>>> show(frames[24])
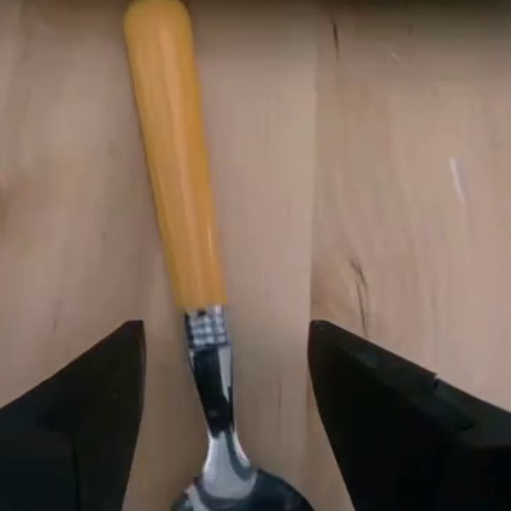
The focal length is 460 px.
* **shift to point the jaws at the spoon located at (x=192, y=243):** left: 1.0 cm; up: 2.1 cm
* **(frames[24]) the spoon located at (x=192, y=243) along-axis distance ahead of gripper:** 0.8 cm
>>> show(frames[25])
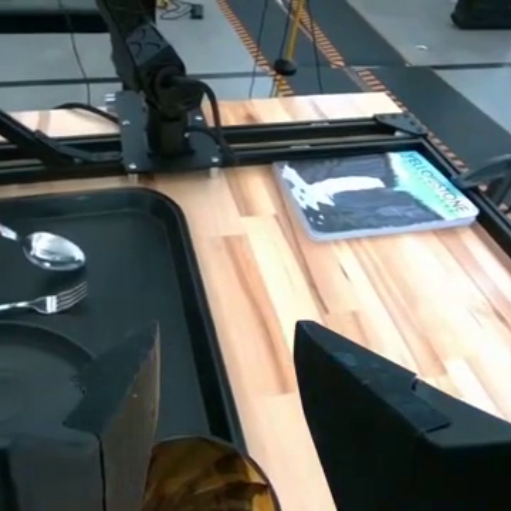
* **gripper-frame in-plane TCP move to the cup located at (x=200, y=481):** left: 0.4 cm; down: 16.8 cm
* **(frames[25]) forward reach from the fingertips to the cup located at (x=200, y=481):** 11.6 cm
